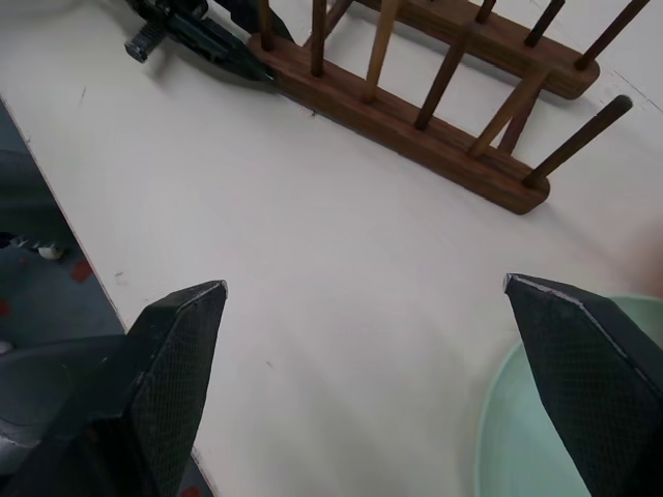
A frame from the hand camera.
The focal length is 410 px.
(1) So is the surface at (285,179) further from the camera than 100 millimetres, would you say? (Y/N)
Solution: Y
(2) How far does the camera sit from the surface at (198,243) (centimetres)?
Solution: 23.3 centimetres
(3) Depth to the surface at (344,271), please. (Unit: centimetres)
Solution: 23.3 centimetres
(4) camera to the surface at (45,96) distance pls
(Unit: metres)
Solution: 0.265 metres
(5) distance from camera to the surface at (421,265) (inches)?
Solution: 9.3 inches
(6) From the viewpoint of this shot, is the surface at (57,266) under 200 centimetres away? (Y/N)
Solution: Y
